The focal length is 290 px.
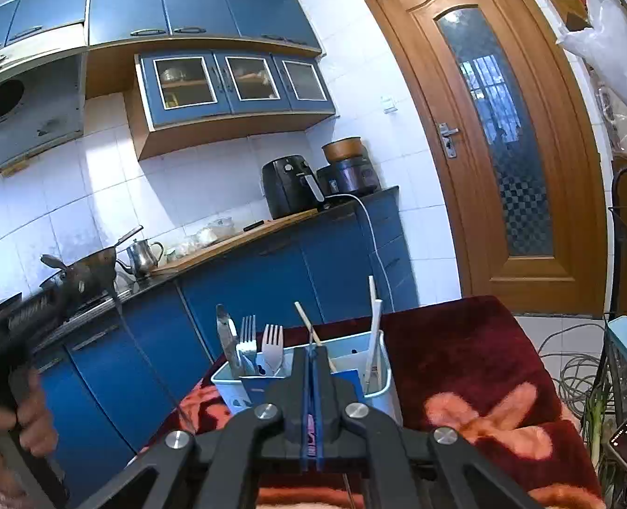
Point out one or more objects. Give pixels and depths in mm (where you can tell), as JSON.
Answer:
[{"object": "chopstick", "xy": [313, 332]}, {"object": "knife", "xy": [227, 337], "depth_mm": 333}, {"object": "red patterned cloth", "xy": [470, 365], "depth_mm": 322}, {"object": "white stick", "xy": [374, 328], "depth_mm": 269}, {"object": "caddy", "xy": [381, 370], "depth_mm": 270}, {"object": "wire rack", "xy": [619, 270]}]

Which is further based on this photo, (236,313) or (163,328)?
(236,313)

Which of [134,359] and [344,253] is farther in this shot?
[344,253]

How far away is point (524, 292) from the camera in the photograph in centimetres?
117.9

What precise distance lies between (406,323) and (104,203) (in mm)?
1262

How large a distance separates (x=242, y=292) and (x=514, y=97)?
1435 millimetres

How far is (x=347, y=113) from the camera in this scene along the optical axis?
1.58 metres

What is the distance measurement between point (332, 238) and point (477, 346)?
0.88m

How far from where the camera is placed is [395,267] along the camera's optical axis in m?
1.51

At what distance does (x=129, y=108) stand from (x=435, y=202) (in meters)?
1.62

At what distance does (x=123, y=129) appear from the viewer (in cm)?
106.3

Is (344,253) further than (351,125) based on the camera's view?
No

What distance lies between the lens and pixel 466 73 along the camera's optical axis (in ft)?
3.39

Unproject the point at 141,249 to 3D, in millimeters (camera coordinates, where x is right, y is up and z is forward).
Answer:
(-709, 35, 1038)

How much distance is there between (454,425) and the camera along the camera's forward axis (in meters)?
0.26

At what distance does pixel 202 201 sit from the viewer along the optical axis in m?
1.34

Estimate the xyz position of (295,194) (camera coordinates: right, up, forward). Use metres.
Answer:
(-0.083, 0.279, 1.319)

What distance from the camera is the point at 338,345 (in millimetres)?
297
